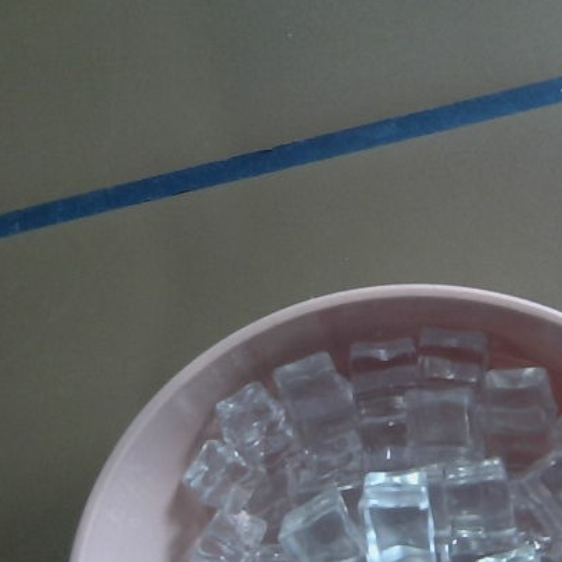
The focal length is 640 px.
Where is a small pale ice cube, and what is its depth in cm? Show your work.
Location: (321, 539)
Edges: (290, 556), (354, 526)
Size in the image = √((354 - 290)² + (556 - 526)²) = 71 px
Physical size ≈ 2.5 cm
Distance = focal length × physical size / size in the image = 640 × 2.5 / 71 = 22.5 cm
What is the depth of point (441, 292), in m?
0.172
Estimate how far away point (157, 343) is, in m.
0.282
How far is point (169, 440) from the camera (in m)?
0.203
